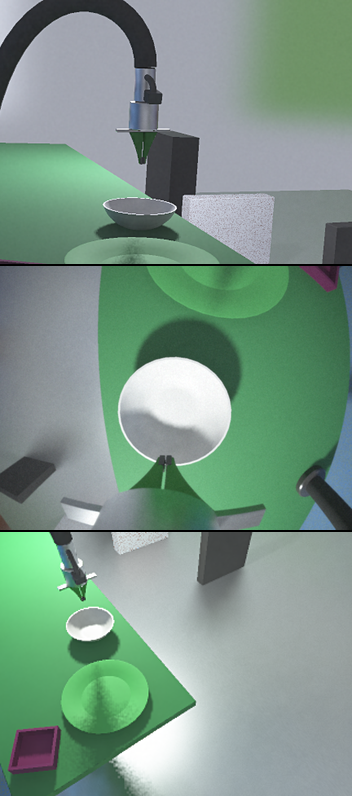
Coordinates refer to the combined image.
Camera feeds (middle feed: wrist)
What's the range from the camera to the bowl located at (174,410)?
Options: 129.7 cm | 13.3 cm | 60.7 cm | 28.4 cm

28.4 cm

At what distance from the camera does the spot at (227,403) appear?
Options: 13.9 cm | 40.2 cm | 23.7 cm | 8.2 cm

23.7 cm

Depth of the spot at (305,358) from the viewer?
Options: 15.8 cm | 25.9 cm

25.9 cm

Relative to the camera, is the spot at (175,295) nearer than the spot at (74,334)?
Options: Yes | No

Yes

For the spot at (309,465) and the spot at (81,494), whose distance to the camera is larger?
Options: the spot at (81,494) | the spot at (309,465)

the spot at (81,494)

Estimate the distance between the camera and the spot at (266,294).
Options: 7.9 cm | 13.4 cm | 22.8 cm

22.8 cm

